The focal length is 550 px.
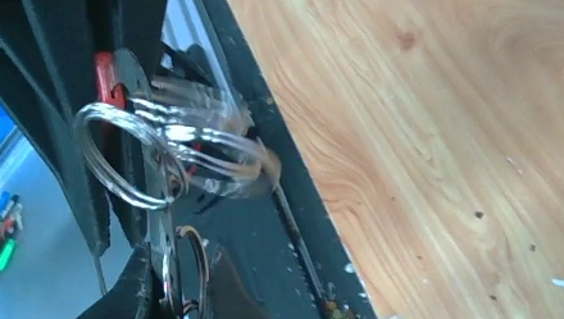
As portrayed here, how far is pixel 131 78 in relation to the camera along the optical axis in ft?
0.451

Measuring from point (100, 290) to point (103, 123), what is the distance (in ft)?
1.517

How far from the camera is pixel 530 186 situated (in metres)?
0.327

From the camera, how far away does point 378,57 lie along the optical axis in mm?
434

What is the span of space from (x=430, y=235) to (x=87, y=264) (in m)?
0.400

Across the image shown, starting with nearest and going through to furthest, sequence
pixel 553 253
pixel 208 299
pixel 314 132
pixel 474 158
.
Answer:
1. pixel 208 299
2. pixel 553 253
3. pixel 474 158
4. pixel 314 132

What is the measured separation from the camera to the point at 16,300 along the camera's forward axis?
676mm

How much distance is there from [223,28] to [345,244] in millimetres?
303

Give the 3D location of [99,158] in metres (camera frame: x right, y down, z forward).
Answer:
(-0.047, 0.000, 0.136)

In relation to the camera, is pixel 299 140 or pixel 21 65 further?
pixel 299 140

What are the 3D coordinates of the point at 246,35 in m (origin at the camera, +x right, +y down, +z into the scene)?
(-0.037, -0.124, 0.558)

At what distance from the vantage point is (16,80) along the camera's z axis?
161 millimetres

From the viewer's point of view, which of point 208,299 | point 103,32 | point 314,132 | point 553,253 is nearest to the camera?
point 208,299

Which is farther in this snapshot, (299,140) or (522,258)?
(299,140)

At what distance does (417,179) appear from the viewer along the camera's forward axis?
1.226 ft

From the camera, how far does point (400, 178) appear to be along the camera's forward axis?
382 millimetres

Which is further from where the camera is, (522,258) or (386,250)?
(386,250)

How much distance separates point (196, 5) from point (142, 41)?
528mm

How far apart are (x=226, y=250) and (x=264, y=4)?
0.252 m

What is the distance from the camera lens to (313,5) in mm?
506

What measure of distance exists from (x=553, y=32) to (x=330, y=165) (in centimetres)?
16.5

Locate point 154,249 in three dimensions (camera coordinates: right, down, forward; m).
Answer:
(-0.032, 0.022, 0.132)

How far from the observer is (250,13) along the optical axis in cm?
56.7
